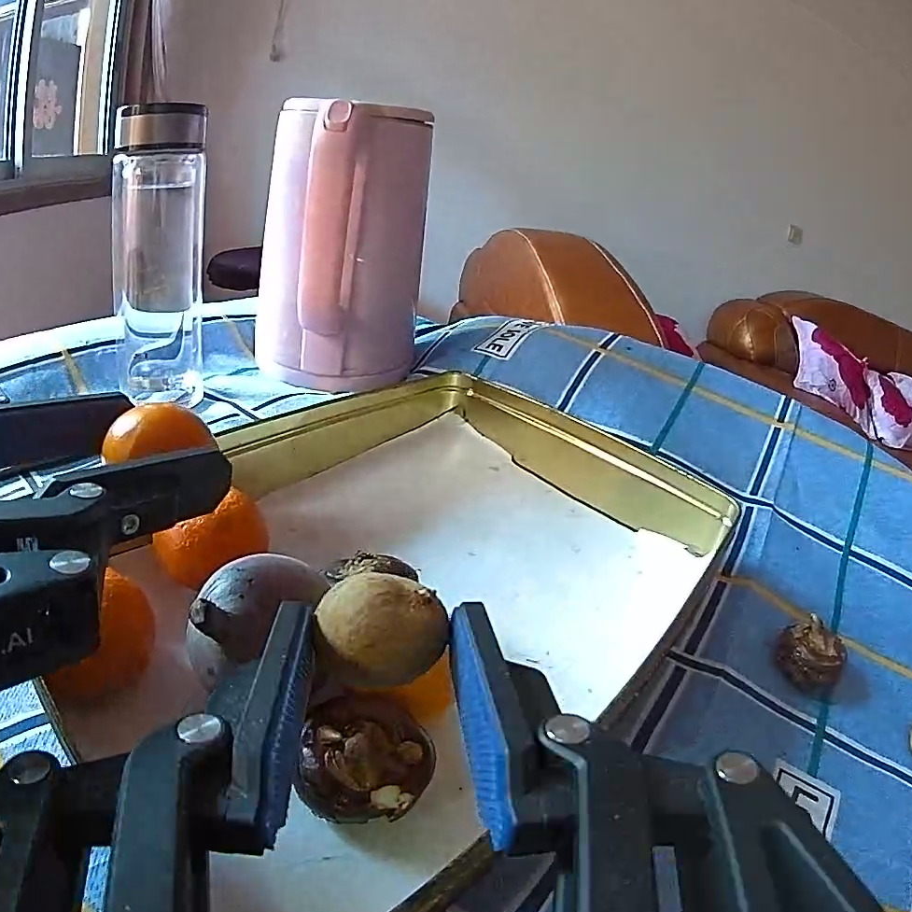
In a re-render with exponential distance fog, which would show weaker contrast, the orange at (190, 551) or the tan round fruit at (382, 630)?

the orange

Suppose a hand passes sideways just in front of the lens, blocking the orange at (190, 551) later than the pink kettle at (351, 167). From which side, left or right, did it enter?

right

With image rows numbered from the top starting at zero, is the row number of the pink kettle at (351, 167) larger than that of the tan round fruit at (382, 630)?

no

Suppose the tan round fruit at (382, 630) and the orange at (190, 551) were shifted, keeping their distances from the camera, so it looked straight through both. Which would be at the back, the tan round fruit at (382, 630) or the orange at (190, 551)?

the orange

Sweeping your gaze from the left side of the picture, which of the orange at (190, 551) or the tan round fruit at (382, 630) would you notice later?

the tan round fruit

